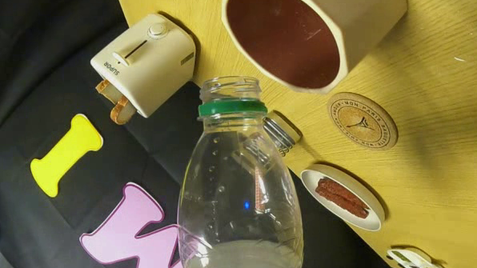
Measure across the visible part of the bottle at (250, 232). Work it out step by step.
True span ≈ 5.4 cm
Opposite edges: (179, 232), (302, 232)
Apparent span = 302 - 179 = 123 px
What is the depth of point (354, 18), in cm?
9.4
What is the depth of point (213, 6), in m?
0.284
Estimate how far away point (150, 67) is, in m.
0.353
